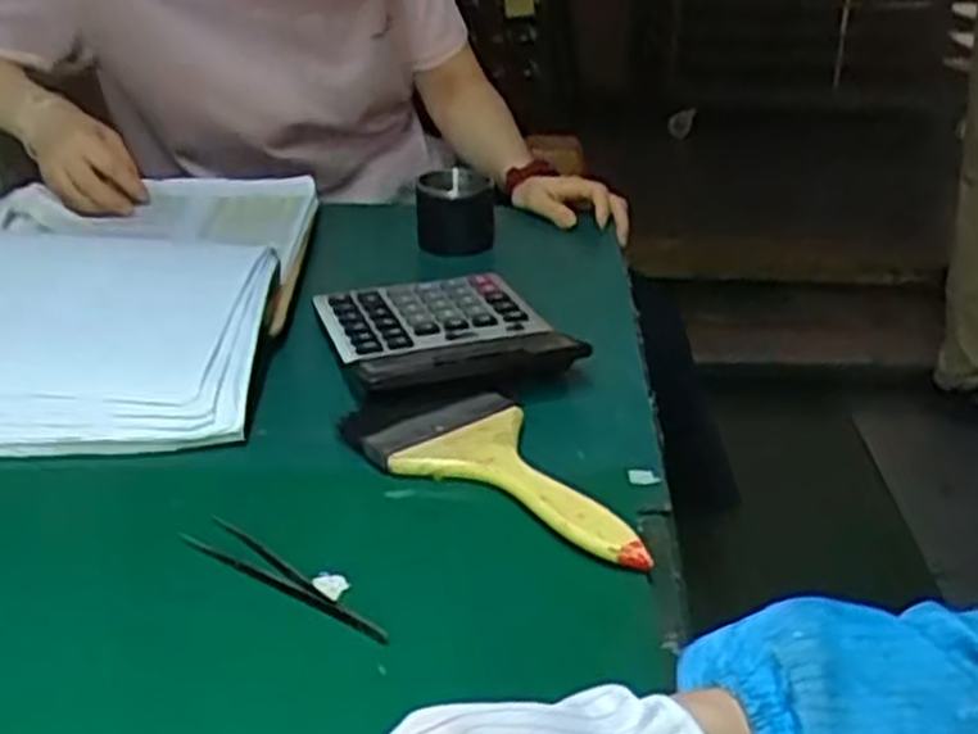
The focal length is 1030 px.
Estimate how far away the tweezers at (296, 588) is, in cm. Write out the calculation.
Edge pixels: (182, 534), (387, 639)
Real size parallel to the image plane ≈ 11.1 cm
Size in pixels = sqrt((387 - 182)^2 + (639 - 534)^2) = 230 px
Distance from the camera = focal length * real size / size in pixels = 1030 * 11.1 / 230 = 49.7 cm
